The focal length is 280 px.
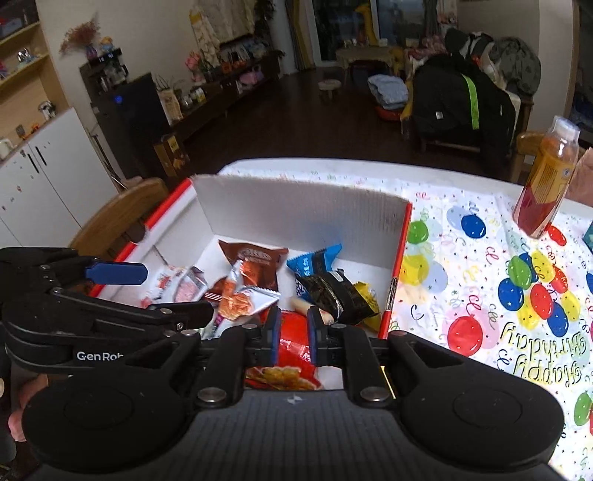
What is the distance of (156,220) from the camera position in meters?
0.308

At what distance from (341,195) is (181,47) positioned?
3166 mm

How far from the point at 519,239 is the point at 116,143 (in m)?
2.486

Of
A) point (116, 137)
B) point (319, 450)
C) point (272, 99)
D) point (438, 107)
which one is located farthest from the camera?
point (272, 99)

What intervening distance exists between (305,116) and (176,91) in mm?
1353

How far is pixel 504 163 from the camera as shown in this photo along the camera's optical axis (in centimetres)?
138.4

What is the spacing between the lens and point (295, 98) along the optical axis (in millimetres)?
2969

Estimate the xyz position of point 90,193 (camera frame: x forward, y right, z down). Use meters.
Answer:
(1.518, -1.391, -0.366)

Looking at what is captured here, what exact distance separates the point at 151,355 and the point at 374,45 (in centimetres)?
434.1

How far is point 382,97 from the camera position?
2111 millimetres

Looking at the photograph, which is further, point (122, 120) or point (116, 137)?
point (116, 137)

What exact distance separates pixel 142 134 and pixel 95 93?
1.964 ft

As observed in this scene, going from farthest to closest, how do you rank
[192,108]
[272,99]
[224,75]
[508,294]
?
1. [272,99]
2. [224,75]
3. [192,108]
4. [508,294]

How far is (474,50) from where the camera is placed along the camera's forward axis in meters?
1.686

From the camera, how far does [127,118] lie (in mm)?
1662

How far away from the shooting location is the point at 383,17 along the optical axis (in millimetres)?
3081

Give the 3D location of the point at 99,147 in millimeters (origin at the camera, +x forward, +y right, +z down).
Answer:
(1606, -1440, -742)

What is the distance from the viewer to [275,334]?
9.9 centimetres

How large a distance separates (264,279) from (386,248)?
143mm

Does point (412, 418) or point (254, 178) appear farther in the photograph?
point (254, 178)

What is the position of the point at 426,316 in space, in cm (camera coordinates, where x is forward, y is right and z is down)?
(27.9, 15.0, 7.8)

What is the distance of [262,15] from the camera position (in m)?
3.094

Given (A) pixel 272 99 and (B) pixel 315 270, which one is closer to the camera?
(B) pixel 315 270
